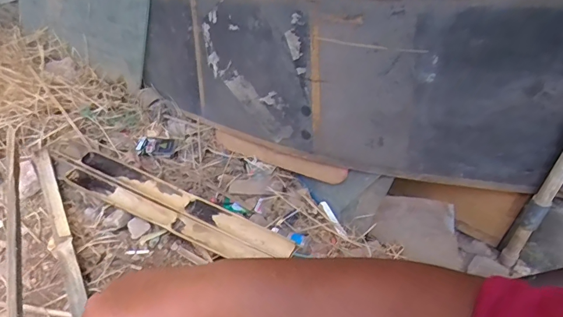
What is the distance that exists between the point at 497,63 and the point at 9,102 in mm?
1348

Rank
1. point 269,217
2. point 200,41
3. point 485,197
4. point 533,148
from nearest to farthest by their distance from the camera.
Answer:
point 533,148, point 485,197, point 269,217, point 200,41

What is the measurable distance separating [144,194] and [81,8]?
2.670 ft

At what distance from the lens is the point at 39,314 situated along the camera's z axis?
844 mm

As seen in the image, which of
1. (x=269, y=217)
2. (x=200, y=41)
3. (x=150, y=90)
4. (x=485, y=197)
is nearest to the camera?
(x=485, y=197)

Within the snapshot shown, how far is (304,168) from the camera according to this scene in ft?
3.405

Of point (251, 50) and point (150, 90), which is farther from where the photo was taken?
point (150, 90)

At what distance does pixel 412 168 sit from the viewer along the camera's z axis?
0.878 m

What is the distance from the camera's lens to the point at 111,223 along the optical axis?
1.024m

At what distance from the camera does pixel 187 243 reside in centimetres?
96.8

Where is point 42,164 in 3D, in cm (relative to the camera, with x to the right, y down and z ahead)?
(-66.3, 1.5, 110.5)

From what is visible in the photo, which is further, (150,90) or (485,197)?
(150,90)

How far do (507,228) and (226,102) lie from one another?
0.786 metres

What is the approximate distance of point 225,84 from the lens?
1105 mm

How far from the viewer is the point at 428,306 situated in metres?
0.313

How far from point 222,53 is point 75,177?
0.525 m

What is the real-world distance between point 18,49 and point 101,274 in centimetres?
102.2

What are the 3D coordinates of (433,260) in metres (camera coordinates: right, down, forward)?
(0.363, 0.244, 0.950)

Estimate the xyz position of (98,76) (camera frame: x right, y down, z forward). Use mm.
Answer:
(-676, -302, 1470)

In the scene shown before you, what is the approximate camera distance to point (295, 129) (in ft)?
3.202

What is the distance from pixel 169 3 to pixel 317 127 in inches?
24.36

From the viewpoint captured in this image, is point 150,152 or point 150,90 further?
point 150,90

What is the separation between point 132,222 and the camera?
1007mm
